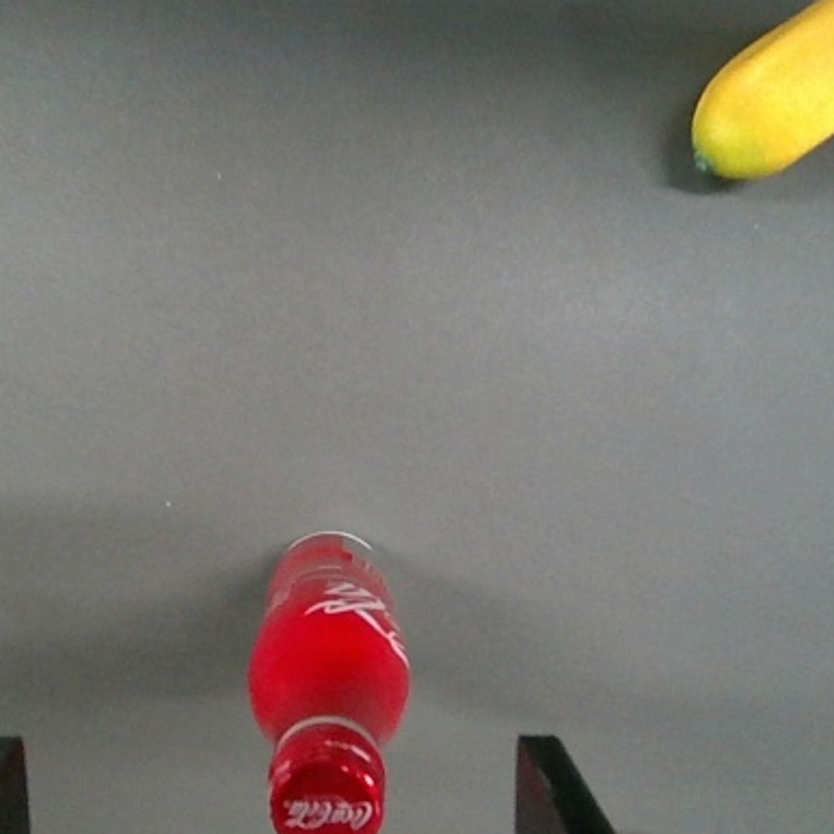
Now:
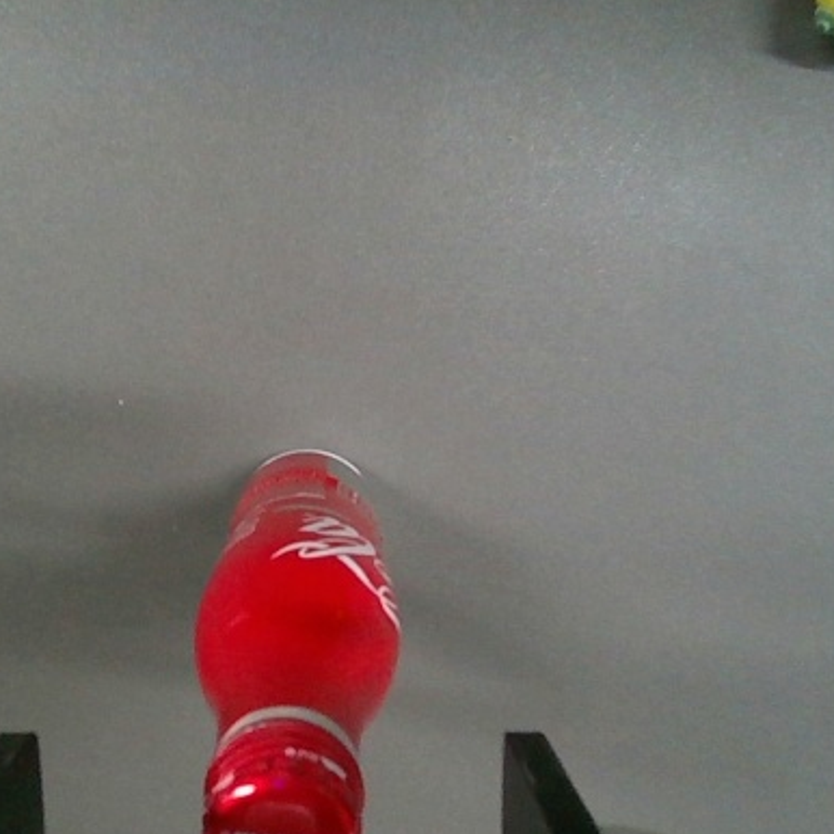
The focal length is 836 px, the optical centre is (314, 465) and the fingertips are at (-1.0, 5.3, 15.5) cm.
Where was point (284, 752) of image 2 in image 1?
[323, 743]
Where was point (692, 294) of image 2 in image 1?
[631, 378]
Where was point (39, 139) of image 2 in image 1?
[93, 300]
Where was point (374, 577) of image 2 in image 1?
[385, 625]
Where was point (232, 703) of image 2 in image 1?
[283, 717]
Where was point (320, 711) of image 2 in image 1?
[349, 719]
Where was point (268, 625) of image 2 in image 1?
[306, 662]
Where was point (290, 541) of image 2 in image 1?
[317, 601]
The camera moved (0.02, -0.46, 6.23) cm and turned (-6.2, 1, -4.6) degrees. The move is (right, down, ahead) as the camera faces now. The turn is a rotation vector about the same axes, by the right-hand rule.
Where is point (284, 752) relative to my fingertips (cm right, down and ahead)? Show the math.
Match in image 1: (323, 743)
Lens distortion: small
With the camera's turn undone = (323, 743) rotated by (6.2, -1, 4.6) degrees = (290, 645)
Shift in y = 645 - 752 = -107 px
Pixels from centre = 645 - 465 = 180 px
Depth = (focal length · move down - pixels from centre · move ahead) / shift = (836 · (-0.46) - 180 · 6.23) / (-107) = (-384.56 - 1121.4) / (-107) = -1505.96 / (-107) = 14.1 cm
Right of the camera = (x - centre x) · depth / focal length = (284 - 314) · 14.1 / 836 = -0.5 cm
Down from the camera = (y - centre y) · depth / focal length = (752 - 465) · 14.1 / 836 = 4.8 cm
Offset = (right, down, depth) - fingertips = (-0.5, 4.8, 14.1) - (-1.0, 5.3, 15.5) = (0.5, -0.5, -1.4) cm
Between the fingers? yes
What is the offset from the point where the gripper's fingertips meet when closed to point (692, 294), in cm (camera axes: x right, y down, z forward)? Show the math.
Match in image 1: (631, 378)
Lens distortion: small
With the camera's turn undone = (631, 378) rotated by (6.2, -1, 4.6) degrees = (629, 312)
Shift in x = 629 - 692 = -63 px
Pixels from centre = 629 - 314 = 315 px
Depth = (focal length · move right - pixels from centre · move ahead) / shift = (836 · 0.02 - 315 · 6.23) / (-63) = (16.72 - 1962.45) / (-63) = -1945.73 / (-63) = 30.9 cm
Right of the camera = (x - centre x) · depth / focal length = (692 - 314) · 30.9 / 836 = 14.0 cm
Down from the camera = (y - centre y) · depth / focal length = (294 - 465) · 30.9 / 836 = -6.3 cm
Offset = (right, down, depth) - fingertips = (14.0, -6.3, 30.9) - (-1.0, 5.3, 15.5) = (15.0, -11.6, 15.4) cm
Between the fingers? no
